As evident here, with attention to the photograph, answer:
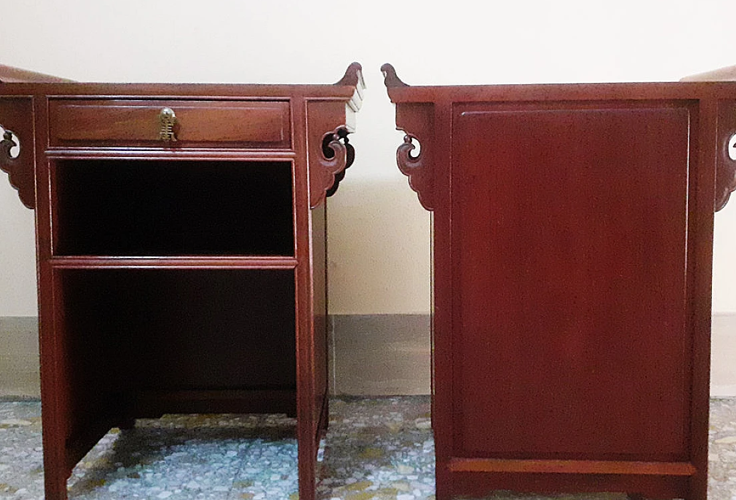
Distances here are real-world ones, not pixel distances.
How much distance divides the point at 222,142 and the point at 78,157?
0.92 feet

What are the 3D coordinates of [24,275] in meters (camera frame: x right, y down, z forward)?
(-1.04, 0.08, 2.10)

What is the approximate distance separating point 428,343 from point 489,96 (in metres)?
0.96

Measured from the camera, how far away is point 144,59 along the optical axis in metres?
1.98

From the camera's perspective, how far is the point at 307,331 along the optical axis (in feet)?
4.53

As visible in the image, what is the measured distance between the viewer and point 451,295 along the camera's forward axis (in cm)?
134

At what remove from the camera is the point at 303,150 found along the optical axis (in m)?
1.33

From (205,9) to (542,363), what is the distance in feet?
4.48

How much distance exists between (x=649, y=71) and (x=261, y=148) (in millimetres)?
1214

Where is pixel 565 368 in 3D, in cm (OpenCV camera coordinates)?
(39, 23, 135)

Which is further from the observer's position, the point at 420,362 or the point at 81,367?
the point at 420,362

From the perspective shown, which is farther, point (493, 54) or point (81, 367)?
point (493, 54)

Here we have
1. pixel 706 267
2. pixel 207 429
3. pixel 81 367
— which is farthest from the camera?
pixel 207 429

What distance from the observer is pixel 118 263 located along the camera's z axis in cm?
135

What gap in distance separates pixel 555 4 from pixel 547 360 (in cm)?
109

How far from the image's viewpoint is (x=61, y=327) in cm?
142

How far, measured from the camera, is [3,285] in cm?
211

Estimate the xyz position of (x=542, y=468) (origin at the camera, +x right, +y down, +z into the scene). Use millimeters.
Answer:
(348, 434, 1368)

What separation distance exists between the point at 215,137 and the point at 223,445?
0.83 m

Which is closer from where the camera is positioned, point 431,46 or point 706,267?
point 706,267

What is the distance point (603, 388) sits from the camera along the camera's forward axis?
1.34 metres

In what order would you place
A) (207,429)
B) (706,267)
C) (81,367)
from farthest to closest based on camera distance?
1. (207,429)
2. (81,367)
3. (706,267)

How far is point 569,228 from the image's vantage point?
1.30m
